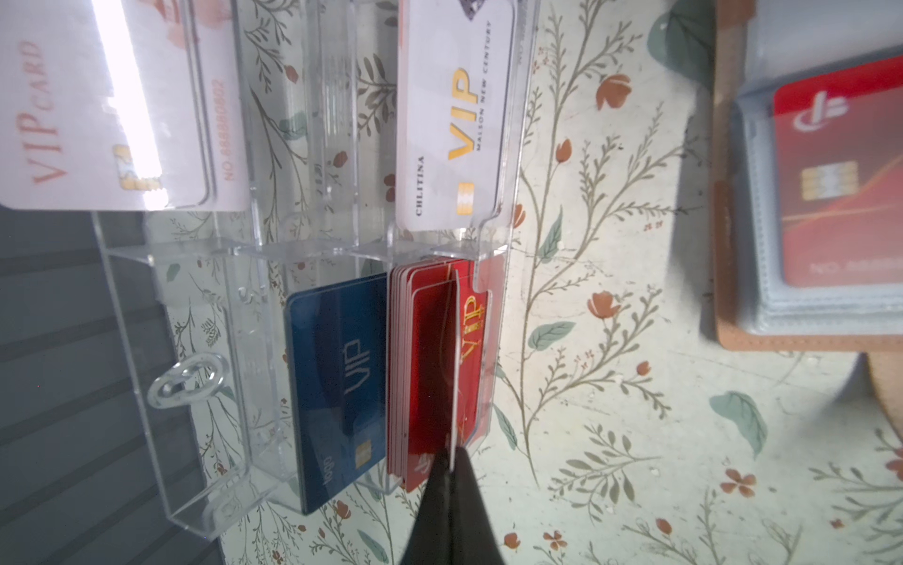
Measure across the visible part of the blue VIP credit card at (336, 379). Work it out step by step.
True span ≈ 8.6 cm
Opposite edges: (336, 284), (336, 494)
Span in the image = 494 - 284 = 210 px
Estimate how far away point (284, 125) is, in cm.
17.9
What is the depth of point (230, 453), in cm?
29.0
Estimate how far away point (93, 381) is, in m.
0.274
